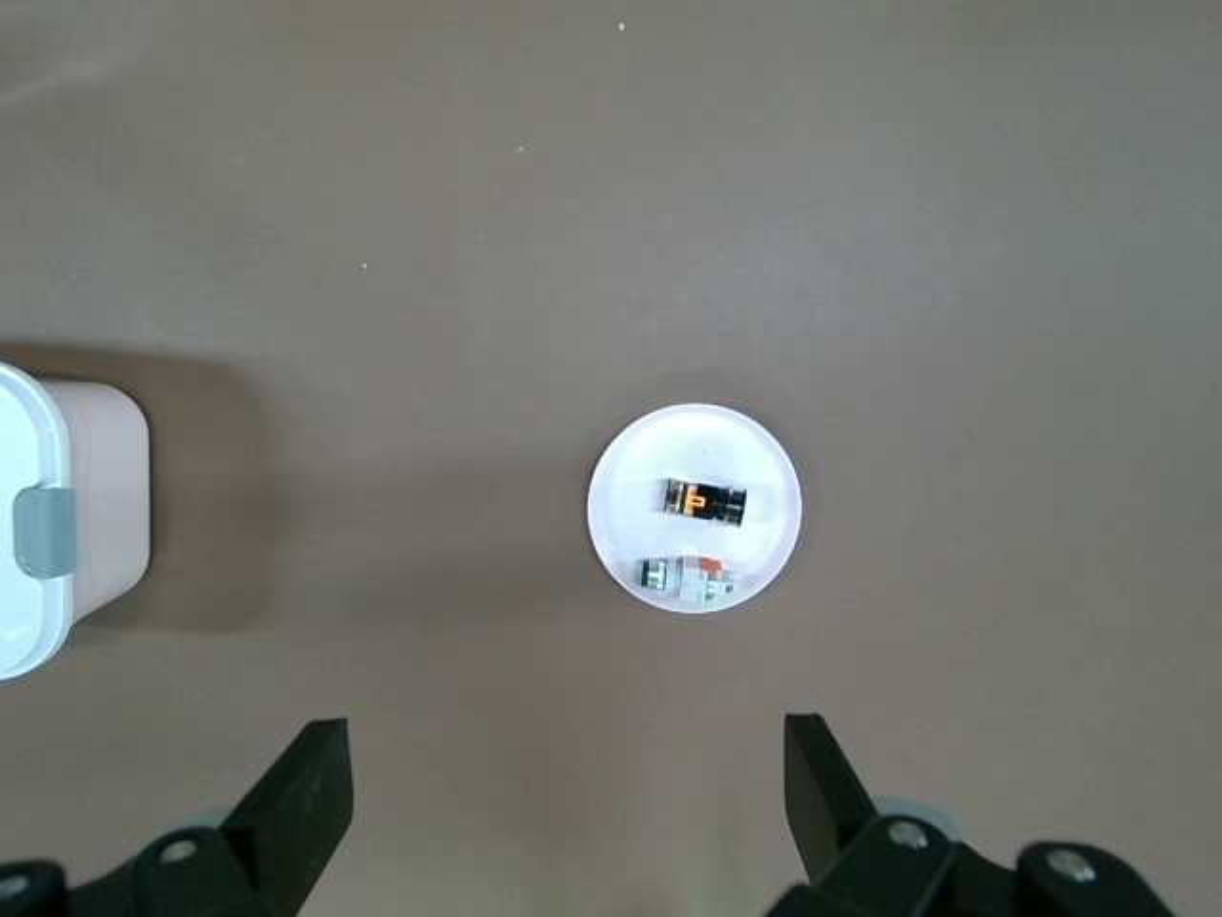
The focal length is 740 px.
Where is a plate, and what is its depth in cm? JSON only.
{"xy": [707, 444], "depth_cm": 65.0}
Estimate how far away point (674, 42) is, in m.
0.605
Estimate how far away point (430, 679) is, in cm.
69.1
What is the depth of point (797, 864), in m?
0.701
